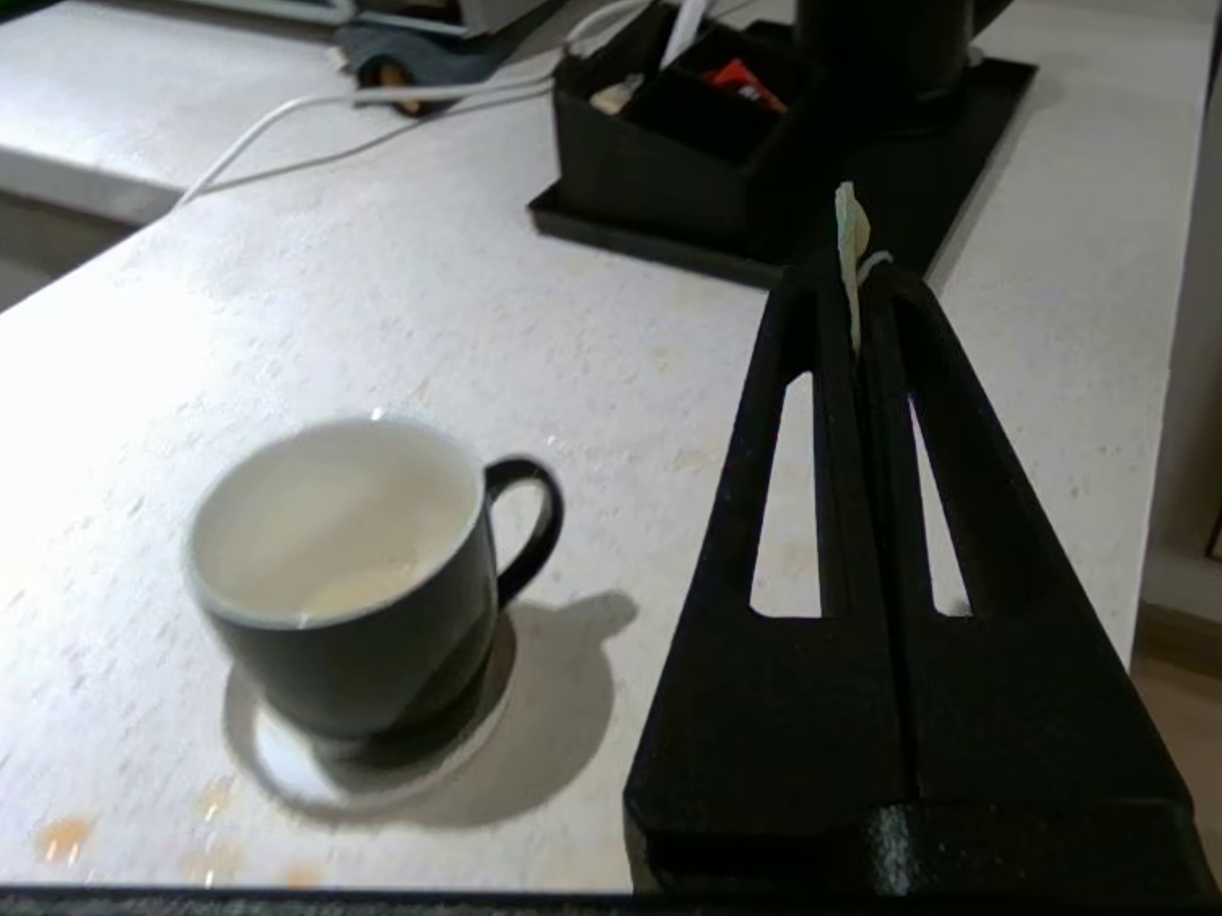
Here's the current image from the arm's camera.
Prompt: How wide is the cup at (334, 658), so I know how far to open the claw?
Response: 10.2 cm.

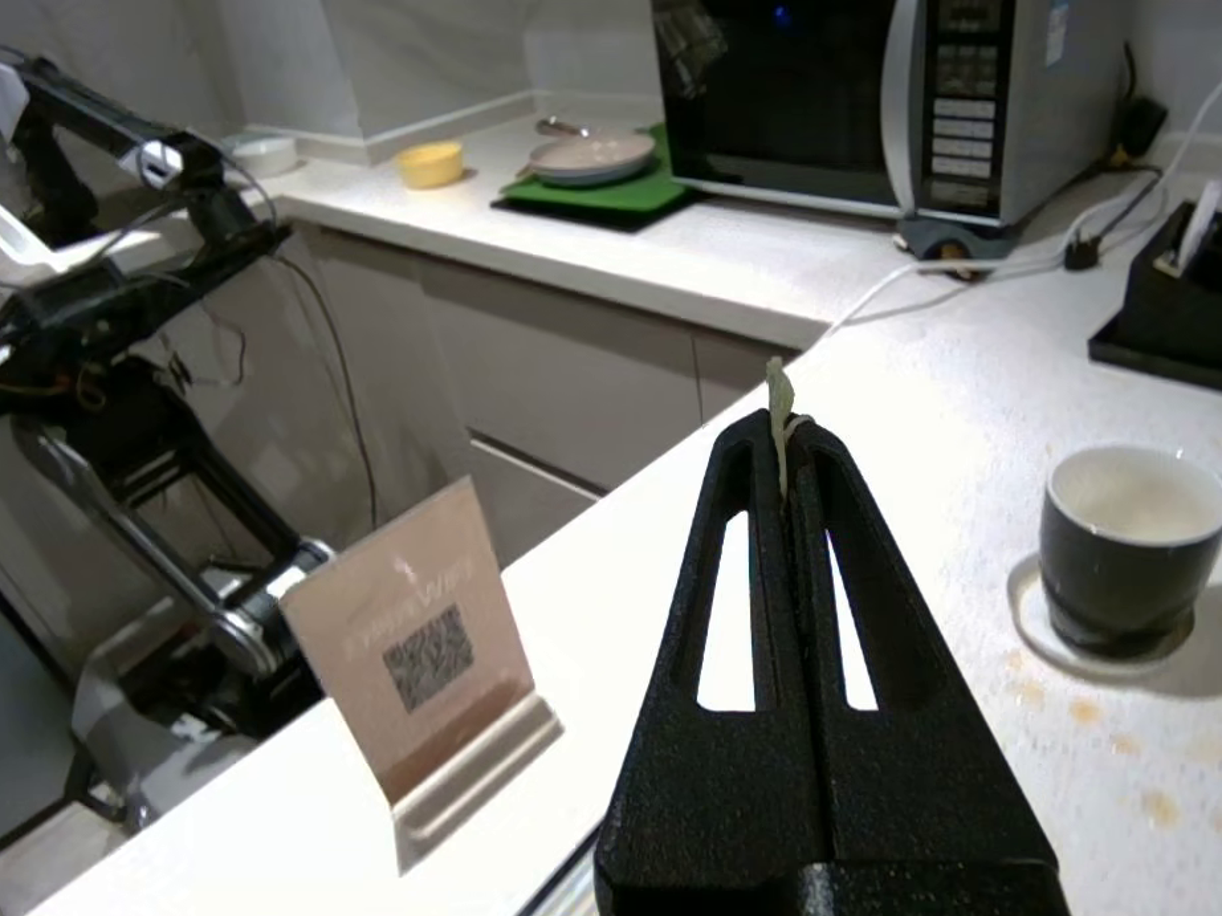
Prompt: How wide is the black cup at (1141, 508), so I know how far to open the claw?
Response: 8.8 cm.

